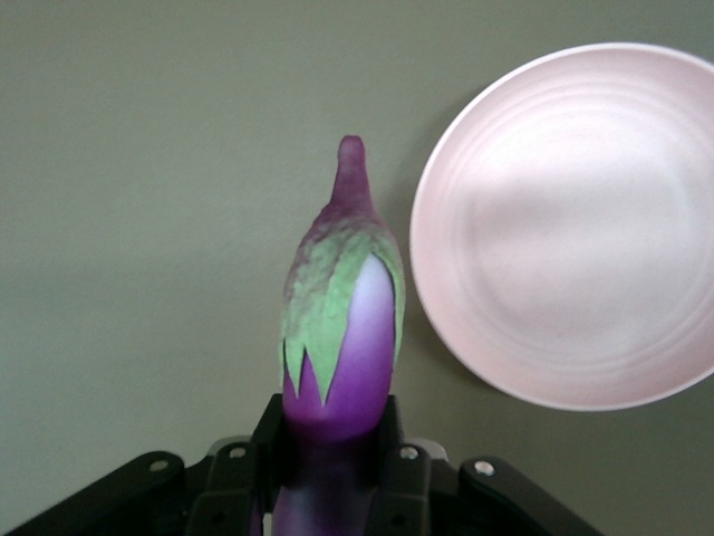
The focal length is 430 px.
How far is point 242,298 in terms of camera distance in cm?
29.2

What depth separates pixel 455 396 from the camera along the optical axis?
28.3 centimetres

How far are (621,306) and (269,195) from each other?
8.94 inches

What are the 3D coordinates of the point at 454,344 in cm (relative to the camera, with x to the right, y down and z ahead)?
(5.4, 4.1, 24.9)

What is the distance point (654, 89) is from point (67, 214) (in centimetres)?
37.3

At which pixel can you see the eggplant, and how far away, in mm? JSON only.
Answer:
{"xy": [347, 324], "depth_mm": 119}

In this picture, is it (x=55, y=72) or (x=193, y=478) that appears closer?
(x=193, y=478)

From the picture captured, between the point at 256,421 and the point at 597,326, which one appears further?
the point at 256,421

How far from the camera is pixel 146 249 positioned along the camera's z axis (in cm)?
29.5

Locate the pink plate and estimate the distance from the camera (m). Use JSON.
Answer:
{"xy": [569, 223], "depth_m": 0.254}

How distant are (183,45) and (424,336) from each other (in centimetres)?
24.1

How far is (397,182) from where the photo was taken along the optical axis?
268 millimetres

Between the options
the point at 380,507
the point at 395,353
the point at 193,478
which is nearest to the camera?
the point at 380,507

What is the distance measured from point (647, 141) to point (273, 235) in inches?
8.96

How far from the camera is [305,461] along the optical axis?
0.133 metres

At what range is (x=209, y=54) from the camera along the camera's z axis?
0.271 metres

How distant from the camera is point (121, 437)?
1.047ft

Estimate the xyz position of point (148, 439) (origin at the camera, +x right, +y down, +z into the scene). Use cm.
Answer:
(-15.6, 12.3, 31.7)

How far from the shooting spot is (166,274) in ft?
0.971
